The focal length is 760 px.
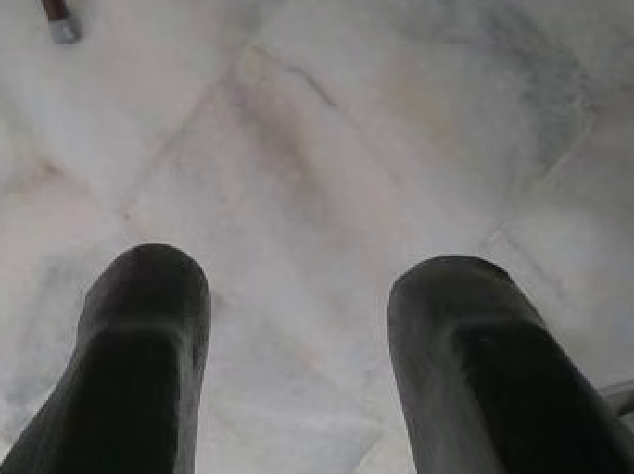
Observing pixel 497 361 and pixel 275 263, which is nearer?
pixel 497 361

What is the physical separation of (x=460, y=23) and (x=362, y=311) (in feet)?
0.804

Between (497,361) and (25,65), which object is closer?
(497,361)

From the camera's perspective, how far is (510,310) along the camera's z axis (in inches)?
3.36

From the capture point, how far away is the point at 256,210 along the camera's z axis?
0.636m

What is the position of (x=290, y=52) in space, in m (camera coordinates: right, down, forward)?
(-0.024, -0.154, 0.634)

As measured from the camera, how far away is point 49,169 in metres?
0.659

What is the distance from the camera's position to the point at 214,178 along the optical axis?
2.099ft

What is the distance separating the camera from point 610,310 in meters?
0.601

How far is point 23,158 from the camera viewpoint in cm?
66.2

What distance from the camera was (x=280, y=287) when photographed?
632mm

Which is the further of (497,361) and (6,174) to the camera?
(6,174)

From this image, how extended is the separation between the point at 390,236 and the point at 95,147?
26.8cm

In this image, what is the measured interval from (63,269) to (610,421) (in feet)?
2.095

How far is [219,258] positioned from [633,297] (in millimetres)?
327

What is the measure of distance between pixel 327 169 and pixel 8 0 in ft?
1.094

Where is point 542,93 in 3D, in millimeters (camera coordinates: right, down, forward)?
(174, -112, 610)

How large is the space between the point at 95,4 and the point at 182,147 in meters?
0.153

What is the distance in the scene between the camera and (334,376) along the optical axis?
625mm

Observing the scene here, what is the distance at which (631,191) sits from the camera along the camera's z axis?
1.971 feet

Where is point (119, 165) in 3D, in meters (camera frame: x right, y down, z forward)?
(-0.174, -0.063, 0.650)
